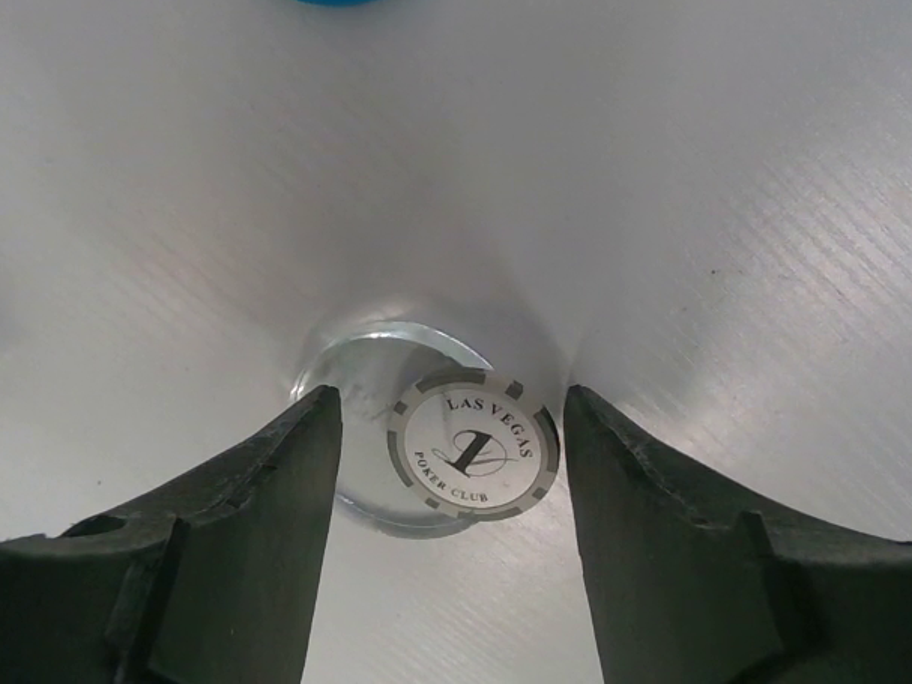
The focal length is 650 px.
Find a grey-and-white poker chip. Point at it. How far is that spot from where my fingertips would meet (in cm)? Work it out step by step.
Where the fingertips would meet: pixel (452, 397), depth ≈ 14.9 cm
Grey-and-white poker chip: pixel (474, 439), depth ≈ 14.7 cm
Forward = object depth - fingertip depth = 14.7 - 14.9 = -0.2 cm
Right of the fingertips ≈ 0.5 cm
Down from the fingertips ≈ 0.9 cm
Distance = √(forward² + right² + down²) = √((-0.2)² + 0.5² + 0.9²) = 1.0 cm
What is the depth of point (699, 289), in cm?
13.6
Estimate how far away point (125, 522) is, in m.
0.07
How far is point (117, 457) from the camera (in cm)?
19.1
